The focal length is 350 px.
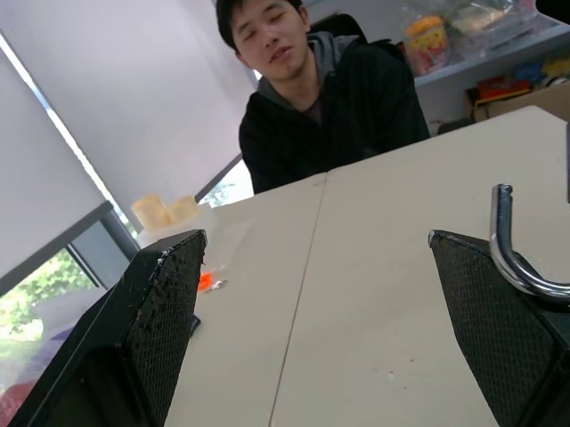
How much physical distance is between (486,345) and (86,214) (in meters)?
1.08

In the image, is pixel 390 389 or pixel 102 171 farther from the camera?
pixel 102 171

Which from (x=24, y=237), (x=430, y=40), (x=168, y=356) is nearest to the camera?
(x=168, y=356)

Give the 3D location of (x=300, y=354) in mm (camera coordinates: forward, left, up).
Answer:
(325, -15, -130)

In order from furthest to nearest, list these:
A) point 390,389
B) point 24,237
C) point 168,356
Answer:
point 24,237
point 390,389
point 168,356

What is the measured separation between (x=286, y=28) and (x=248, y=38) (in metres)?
0.09

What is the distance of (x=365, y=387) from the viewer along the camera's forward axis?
0.27 meters

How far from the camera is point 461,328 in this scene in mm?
85

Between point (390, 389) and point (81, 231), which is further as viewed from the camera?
point (81, 231)

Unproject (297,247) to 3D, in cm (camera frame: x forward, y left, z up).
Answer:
(50.8, -1.8, -4.7)

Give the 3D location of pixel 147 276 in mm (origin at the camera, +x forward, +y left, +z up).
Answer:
(69, 27, -12)

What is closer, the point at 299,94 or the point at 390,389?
the point at 390,389

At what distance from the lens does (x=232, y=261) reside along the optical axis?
1.795ft

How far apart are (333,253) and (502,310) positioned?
1.278 ft

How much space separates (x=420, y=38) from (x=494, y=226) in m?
1.54

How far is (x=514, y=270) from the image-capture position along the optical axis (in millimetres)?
66

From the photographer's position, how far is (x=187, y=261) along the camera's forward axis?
0.09 m

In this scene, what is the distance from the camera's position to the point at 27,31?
3.015 feet

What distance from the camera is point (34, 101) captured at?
2.955ft

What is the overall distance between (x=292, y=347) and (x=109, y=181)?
940 millimetres

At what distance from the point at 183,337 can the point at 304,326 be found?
0.951 ft

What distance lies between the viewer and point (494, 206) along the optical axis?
80 millimetres

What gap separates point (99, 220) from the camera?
3.344 feet
